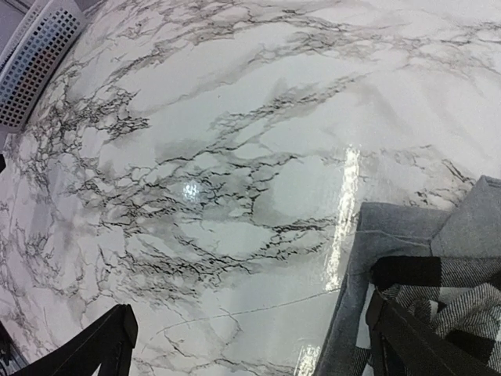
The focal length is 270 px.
Operator: Estimate how much forward motion is left before the fingertips draw level with the cloth seen at (390,230).
A) 0.9 in
B) 1.4 in
C) 1.9 in
D) 2.7 in
Robot: C)
Operator: To get my fingers lined up with the cloth seen at (390,230), which way and how far do I move sideways?
A) 3.2 in to the left
B) 3.2 in to the right
Robot: B)
Operator: Give the up/down error between the gripper's forward axis and the cloth seen at (390,230), measured in the wrist camera view. [inches]
Robot: 0.2 in up
